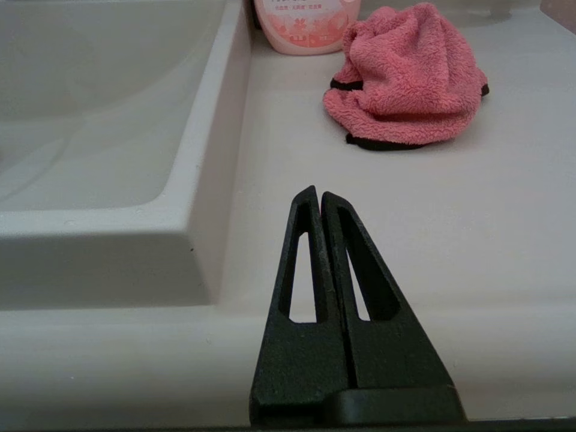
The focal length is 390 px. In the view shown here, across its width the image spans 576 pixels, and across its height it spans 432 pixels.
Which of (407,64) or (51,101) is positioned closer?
(407,64)

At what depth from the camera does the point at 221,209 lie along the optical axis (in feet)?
0.78

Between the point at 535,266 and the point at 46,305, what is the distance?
0.27m

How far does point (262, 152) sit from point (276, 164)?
1.9cm

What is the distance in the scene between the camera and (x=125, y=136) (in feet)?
1.26

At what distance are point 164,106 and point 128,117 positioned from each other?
4.7cm

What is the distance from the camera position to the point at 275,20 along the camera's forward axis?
15.52 inches

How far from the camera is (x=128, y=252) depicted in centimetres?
18.3

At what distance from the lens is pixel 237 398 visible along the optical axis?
0.19 meters

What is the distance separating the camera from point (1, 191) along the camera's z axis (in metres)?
0.37

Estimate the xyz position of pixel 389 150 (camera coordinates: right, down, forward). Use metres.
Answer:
(0.078, -0.050, 0.296)

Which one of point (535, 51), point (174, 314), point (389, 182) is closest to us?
point (174, 314)

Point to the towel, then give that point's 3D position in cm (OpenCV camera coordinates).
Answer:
(407,78), at (8.7, -10.0, 27.9)

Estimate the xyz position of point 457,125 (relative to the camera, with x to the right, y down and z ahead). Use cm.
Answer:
(12.6, -6.8, 28.6)

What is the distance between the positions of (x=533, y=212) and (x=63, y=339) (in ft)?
0.93

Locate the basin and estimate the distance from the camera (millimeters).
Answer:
[89,120], 425 millimeters

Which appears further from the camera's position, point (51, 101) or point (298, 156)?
point (51, 101)

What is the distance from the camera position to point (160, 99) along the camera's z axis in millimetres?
387

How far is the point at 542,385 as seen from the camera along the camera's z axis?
191 millimetres
